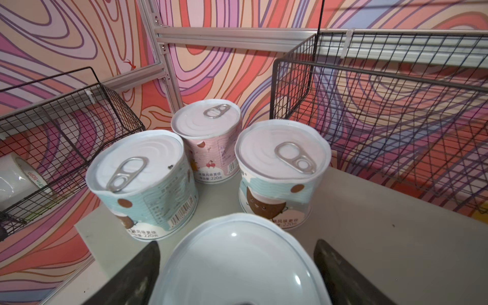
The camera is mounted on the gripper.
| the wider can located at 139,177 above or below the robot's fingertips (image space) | above |
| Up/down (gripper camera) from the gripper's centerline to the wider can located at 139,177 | up |
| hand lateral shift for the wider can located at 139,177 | 7 cm to the left |
